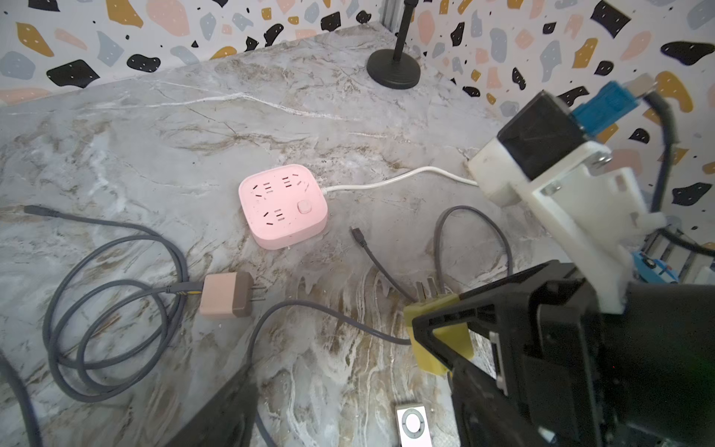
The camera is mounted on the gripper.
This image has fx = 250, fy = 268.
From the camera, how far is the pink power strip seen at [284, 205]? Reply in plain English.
31.1 cm from the camera.
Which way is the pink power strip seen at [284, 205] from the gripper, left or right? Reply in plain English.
Left, no doubt.
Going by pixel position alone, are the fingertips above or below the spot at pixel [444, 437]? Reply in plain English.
In the camera image, the fingertips are above the spot at pixel [444, 437].
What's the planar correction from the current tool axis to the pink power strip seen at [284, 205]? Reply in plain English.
The gripper should go 8.5 cm left and 2.5 cm down.
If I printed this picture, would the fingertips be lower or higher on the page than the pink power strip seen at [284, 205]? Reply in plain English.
In the picture, the fingertips appear lower than the pink power strip seen at [284, 205].
